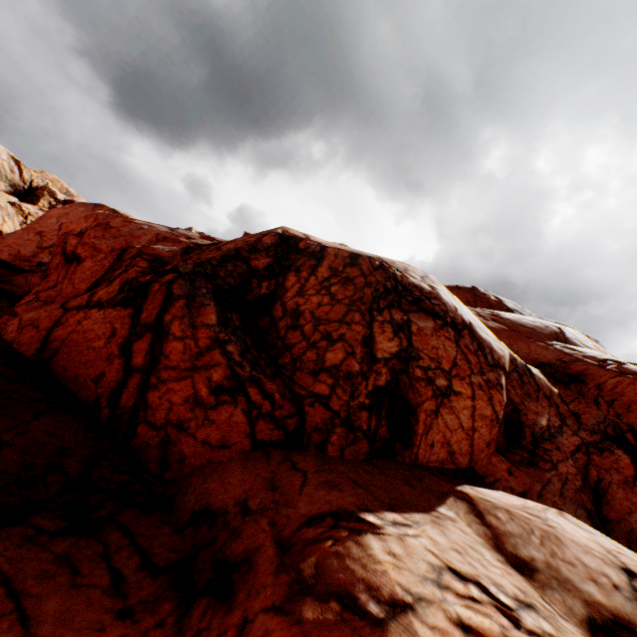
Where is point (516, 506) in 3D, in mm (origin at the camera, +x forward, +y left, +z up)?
(7414, -4599, -4367)

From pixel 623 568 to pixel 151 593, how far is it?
8192mm

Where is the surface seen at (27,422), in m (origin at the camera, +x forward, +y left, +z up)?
(6.68, 6.10, -2.18)

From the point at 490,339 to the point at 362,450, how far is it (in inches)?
246

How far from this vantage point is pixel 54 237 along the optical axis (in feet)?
89.6

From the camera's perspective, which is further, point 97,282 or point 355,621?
point 97,282

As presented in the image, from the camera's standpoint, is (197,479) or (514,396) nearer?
(197,479)

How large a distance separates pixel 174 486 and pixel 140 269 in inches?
255

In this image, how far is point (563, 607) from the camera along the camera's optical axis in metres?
5.09

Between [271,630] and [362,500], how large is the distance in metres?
2.50

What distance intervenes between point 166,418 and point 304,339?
385 centimetres

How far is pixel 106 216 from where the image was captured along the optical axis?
40.5 ft

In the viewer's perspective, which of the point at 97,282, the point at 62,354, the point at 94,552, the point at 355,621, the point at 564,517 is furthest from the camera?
the point at 97,282

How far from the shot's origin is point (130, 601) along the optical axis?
472cm

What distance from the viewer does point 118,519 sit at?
568cm

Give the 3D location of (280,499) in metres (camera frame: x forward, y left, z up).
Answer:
(5.98, 0.72, -3.39)

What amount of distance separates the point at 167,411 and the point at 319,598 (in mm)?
5206

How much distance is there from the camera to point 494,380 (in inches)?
381

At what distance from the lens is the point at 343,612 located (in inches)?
159

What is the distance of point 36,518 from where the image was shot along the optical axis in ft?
16.6

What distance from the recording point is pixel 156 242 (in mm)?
11820

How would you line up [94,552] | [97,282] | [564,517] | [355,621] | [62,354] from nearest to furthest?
[355,621] < [94,552] < [564,517] < [62,354] < [97,282]

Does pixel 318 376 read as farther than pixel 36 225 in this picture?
No
